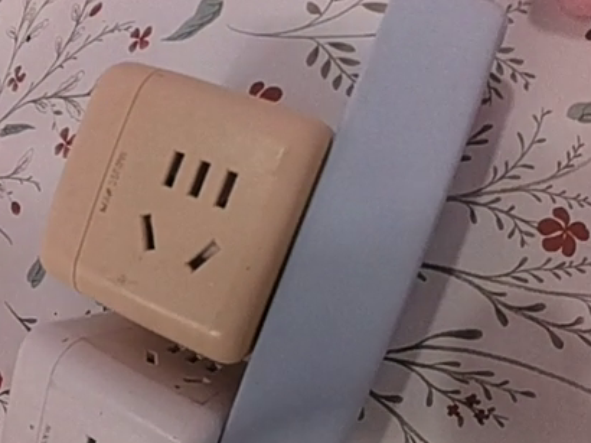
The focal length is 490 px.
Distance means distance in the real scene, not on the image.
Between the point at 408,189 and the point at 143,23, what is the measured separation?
0.15m

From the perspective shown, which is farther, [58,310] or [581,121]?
[58,310]

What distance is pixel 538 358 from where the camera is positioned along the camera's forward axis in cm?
12.4

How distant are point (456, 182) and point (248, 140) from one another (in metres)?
0.07

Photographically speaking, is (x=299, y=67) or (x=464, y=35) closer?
(x=464, y=35)

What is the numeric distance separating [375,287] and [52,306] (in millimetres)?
152

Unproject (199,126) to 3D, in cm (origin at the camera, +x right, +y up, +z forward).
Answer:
(-2.0, 2.0, 10.1)

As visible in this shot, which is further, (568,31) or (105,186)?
(568,31)

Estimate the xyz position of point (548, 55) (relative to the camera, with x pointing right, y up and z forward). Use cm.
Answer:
(7.7, 5.3, 13.3)

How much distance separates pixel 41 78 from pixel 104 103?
139 mm

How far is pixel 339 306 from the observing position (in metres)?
0.10

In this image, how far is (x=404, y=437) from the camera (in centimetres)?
13.4

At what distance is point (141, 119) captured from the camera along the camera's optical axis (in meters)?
0.10

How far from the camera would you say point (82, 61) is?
0.20 meters

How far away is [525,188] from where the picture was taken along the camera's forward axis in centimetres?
13.1

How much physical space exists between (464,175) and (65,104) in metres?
0.17

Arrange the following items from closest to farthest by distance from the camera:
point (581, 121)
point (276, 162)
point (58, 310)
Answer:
point (276, 162) → point (581, 121) → point (58, 310)

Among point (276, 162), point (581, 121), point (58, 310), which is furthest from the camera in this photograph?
point (58, 310)

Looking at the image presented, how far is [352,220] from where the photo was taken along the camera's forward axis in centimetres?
9.9

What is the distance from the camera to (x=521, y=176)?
13.2cm

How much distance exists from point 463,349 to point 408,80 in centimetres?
7.8

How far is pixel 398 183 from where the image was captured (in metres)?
0.10

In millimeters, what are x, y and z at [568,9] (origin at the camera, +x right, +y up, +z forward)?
(85, 69, 130)
